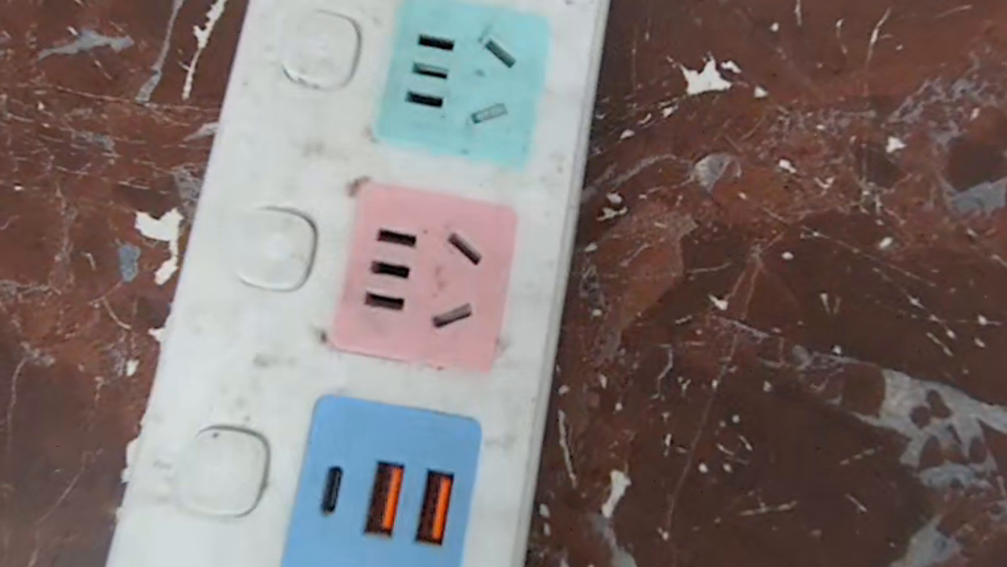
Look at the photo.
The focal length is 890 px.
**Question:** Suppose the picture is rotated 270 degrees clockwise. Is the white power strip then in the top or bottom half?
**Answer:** Bottom.

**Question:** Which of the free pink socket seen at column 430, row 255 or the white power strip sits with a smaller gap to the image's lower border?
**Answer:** The white power strip.

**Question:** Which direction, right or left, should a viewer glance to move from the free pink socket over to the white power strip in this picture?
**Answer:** Left.

